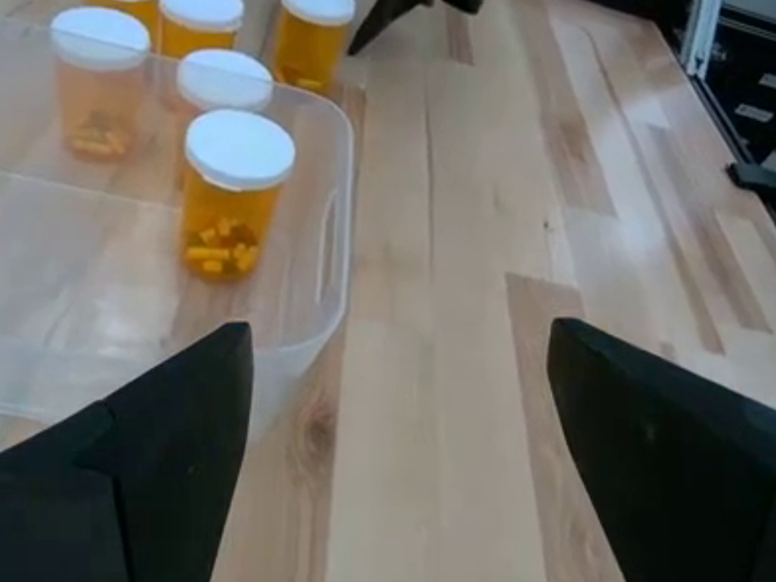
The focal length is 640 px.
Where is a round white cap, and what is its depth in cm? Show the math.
Pixel: (200, 4)
Endpoints: (161, 4), (242, 4)
Size in pixels = 242 − 161 = 81 px
Real size ≈ 4.3 cm
Depth = focal length × real size / size in pixels = 640 × 4.3 / 81 = 34.0 cm
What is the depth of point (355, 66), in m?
0.47
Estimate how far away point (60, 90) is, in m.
0.30
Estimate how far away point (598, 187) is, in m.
0.44
